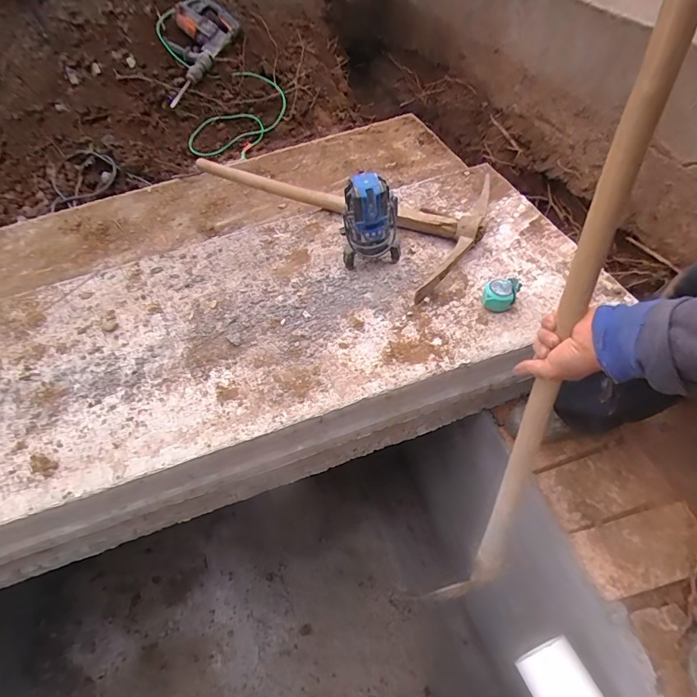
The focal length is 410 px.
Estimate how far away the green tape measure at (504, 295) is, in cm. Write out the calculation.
Edge pixels: (483, 291), (519, 291)
Physical size ~ 7.0 cm
Size in the image = 519 - 483 = 36 px
Depth = focal length * physical size / size in the image = 410 * 7.0 / 36 = 79.7 cm
